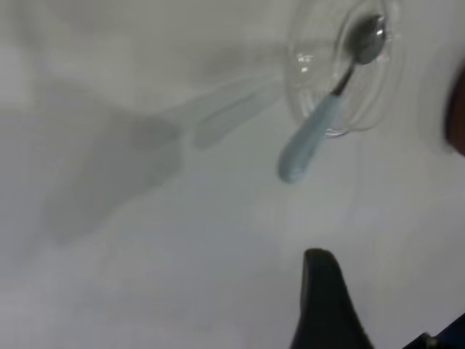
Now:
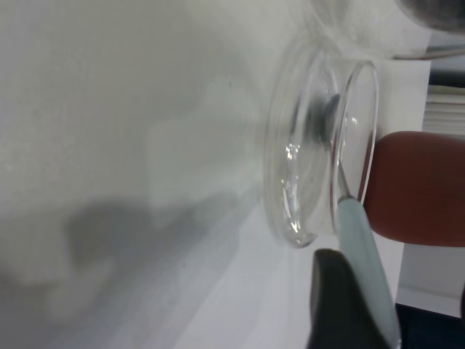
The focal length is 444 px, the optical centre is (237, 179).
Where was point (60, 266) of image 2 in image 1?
[126, 113]
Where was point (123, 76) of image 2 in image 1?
[161, 15]
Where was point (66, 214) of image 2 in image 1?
[129, 87]
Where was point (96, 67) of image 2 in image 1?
[143, 11]
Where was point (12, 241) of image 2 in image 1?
[101, 95]
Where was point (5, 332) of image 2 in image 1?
[99, 138]
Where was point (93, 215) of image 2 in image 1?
[144, 90]
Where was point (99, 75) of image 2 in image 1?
[145, 15]
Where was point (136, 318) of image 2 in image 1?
[175, 155]
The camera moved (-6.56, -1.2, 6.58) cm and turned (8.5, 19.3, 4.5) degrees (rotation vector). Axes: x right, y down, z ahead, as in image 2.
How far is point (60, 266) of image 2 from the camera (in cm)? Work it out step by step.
Match in image 1: (126, 113)
Lens distortion: small
With the camera's turn undone = (126, 113) rotated by (-8.5, -19.3, -4.5) degrees = (-56, 191)
Shift in x = -56 - 60 = -116 px
Pixels from centre = -56 - 237 = -293 px
Depth = (focal length · move right - pixels from centre · move ahead) / shift = (444 · (-6.56) - (-293) · 6.58) / (-116) = (-2912.64 - (-1927.94)) / (-116) = -984.7 / (-116) = 8.5 cm
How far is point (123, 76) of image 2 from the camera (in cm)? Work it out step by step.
Match in image 1: (161, 15)
Lens distortion: small
With the camera's turn undone = (161, 15) rotated by (-8.5, -19.3, -4.5) degrees = (-14, 84)
Shift in x = -14 - 123 = -137 px
Pixels from centre = -14 - 237 = -251 px
Depth = (focal length · move right - pixels from centre · move ahead) / shift = (444 · (-6.56) - (-251) · 6.58) / (-137) = (-2912.64 - (-1651.58)) / (-137) = -1261.06 / (-137) = 9.2 cm
